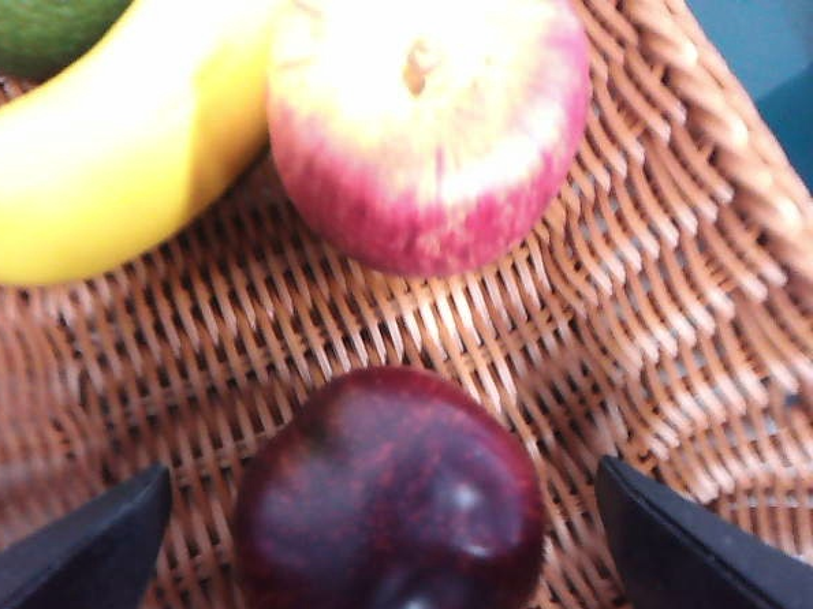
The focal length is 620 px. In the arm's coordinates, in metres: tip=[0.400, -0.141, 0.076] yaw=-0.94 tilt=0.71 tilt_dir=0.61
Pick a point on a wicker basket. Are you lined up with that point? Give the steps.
Wicker basket: pixel (703, 343)
Where the gripper would land if lowered straight down: (390, 477)
Error right in the image ≈ 0.074 m
Error up in the image ≈ 0.032 m
Image right, in the arm's axes = (cos(yaw), sin(yaw)) = (cos(-0.94), sin(-0.94)) = (0.590, -0.808)
Image up, in the arm's axes = (-sin(yaw), cos(yaw)) = (0.808, 0.590)
Move = error right · image right + error up · image up = 0.074 · (0.590, -0.808) + 0.032 · (0.808, 0.590) = (0.070, -0.041) m
New position = tip + move = (0.400, -0.141) + (0.070, -0.041) = (0.470, -0.182) m
Distance to move = √(0.070² + (-0.041)²) = 0.081 m
Lined up (within 0.02 m)? 0.081 ≥ 0.02, so no
